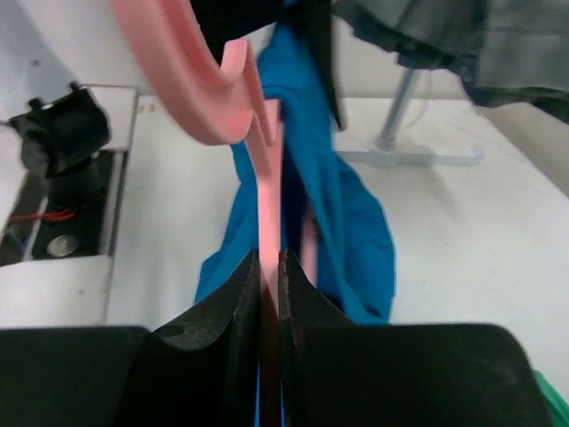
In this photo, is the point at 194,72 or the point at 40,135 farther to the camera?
the point at 40,135

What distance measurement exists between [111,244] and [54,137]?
0.446ft

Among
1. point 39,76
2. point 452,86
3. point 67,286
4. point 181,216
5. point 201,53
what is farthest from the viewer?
point 452,86

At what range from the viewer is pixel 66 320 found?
379 millimetres

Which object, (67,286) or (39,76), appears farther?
(67,286)

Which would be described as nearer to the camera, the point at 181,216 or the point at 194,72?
the point at 194,72

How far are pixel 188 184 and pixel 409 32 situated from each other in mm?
349

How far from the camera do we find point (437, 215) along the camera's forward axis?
1.824ft

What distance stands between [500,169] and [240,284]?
685 mm

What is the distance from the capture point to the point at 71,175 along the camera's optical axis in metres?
0.439

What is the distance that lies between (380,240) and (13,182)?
0.492 metres

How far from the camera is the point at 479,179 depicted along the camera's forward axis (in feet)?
2.072

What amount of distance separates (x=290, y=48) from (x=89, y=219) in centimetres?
38.2

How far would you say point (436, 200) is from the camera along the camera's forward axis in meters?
0.580

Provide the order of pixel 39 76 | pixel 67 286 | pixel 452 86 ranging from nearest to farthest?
1. pixel 39 76
2. pixel 67 286
3. pixel 452 86

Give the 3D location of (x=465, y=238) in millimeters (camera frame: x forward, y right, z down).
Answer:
(529, 252, 35)

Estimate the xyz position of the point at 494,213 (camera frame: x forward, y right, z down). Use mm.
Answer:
(573, 317, 0)

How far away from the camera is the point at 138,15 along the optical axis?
0.171ft

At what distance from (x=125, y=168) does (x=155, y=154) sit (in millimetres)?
51

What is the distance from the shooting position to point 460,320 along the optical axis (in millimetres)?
434

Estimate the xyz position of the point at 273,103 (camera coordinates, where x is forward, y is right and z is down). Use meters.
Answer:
(0.160, -0.005, -0.046)

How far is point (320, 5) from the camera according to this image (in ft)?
0.599

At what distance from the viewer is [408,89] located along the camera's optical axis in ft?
1.768
